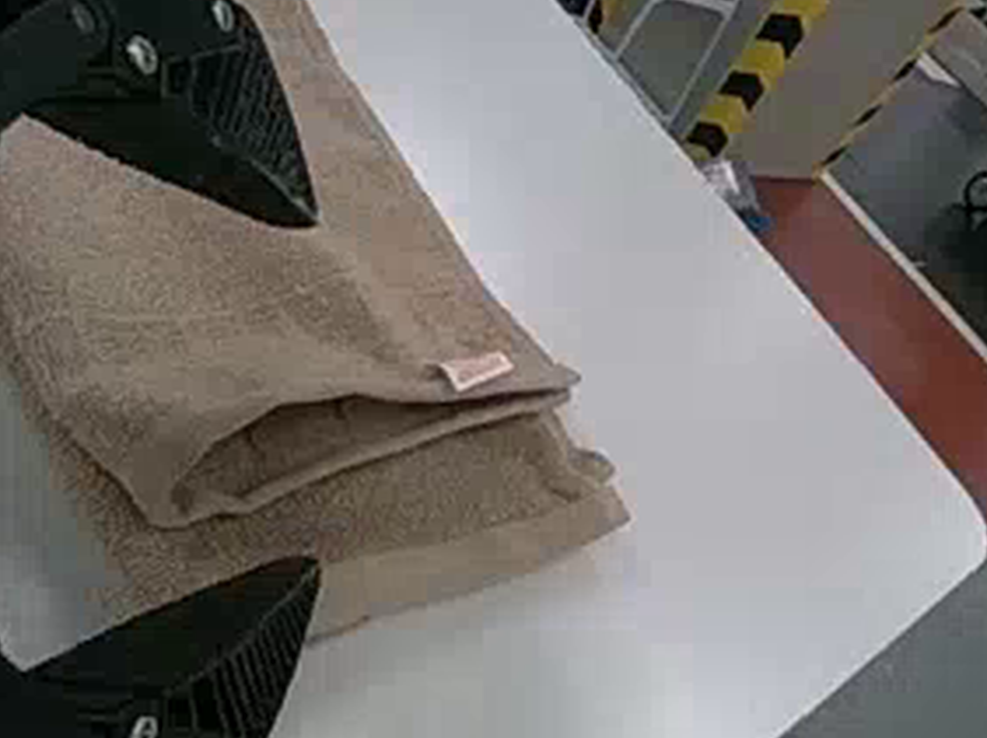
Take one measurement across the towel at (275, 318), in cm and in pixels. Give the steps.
Physical size ≈ 17.5 cm
Endpoints: (44, 428), (449, 236)
Size in pixels = √((449 - 44)² + (428 - 236)²) = 448 px
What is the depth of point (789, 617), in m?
0.32
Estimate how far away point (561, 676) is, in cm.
25.3
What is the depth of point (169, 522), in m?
0.20
